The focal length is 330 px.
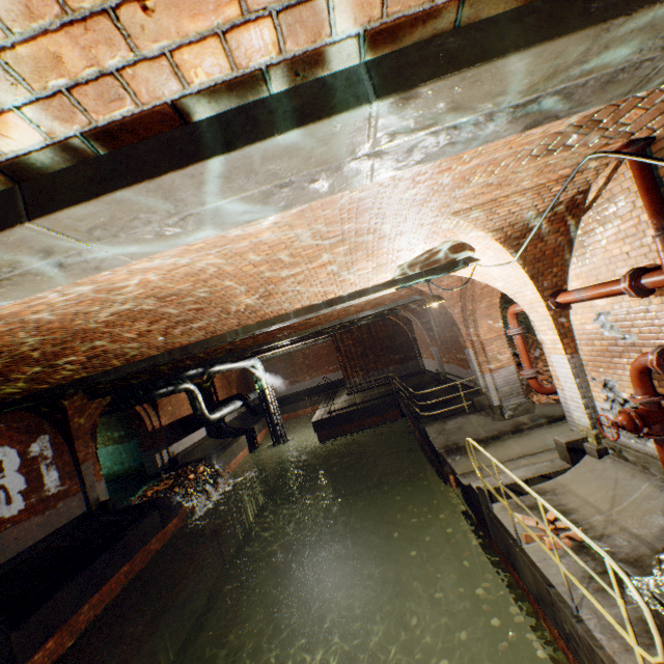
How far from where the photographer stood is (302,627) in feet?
37.1

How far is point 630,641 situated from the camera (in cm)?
272

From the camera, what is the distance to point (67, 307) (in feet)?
11.0

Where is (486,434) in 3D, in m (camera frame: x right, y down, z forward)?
(4.42, 2.93, 9.52)

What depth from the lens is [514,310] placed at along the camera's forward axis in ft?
23.5

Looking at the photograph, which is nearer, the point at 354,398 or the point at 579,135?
the point at 579,135

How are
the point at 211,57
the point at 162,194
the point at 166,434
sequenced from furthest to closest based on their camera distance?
the point at 166,434 > the point at 162,194 > the point at 211,57

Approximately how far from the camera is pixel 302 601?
501 inches

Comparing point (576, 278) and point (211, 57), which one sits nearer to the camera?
point (211, 57)

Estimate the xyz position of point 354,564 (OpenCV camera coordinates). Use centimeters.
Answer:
(94, 977, 1393)

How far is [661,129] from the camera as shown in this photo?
234cm

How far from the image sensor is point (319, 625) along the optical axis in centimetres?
1117

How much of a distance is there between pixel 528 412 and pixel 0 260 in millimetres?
11493

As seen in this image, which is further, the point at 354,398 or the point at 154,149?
the point at 354,398

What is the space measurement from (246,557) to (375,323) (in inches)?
553

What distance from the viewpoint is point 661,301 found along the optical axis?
400cm

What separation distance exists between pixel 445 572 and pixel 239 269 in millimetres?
12447

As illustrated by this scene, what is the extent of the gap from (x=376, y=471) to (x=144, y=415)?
40.2 feet

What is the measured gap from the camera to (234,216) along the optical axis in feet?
5.09

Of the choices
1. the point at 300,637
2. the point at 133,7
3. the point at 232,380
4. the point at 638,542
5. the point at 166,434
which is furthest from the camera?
the point at 232,380

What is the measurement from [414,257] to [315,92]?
453cm

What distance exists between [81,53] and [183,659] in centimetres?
1527

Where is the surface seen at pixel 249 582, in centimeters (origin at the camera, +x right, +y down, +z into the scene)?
(-347, 1054, 1396)
